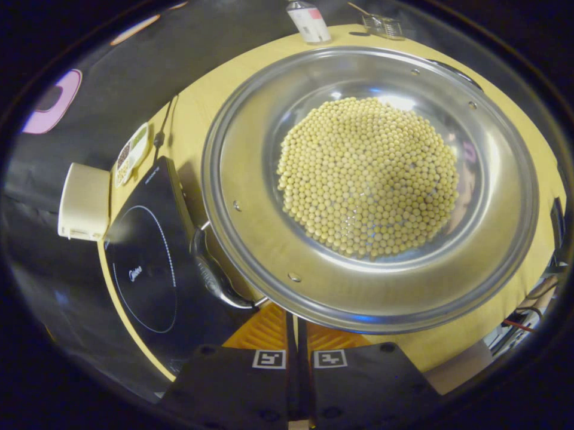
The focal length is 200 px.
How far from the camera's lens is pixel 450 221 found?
125mm

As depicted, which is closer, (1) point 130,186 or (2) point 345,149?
(2) point 345,149

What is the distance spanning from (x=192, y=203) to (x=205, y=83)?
361mm

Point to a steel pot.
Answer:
(370, 179)

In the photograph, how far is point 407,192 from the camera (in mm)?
145

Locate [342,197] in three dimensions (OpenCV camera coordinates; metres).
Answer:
(0.051, -0.019, 0.172)

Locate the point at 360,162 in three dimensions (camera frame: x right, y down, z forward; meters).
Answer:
(0.069, -0.057, 0.166)

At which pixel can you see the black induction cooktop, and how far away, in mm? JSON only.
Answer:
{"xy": [147, 268], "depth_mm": 196}

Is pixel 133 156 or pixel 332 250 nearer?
pixel 332 250

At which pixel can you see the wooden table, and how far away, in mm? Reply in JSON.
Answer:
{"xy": [205, 102], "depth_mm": 299}

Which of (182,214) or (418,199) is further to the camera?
(182,214)

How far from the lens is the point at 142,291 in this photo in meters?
0.198

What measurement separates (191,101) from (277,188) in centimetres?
35.7

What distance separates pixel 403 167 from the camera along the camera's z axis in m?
0.148

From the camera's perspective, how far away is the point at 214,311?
0.518 ft

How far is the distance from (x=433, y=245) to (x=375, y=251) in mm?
56

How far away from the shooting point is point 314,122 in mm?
187

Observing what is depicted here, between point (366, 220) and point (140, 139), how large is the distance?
0.522 m

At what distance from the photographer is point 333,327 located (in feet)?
0.294

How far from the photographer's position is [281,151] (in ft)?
0.668
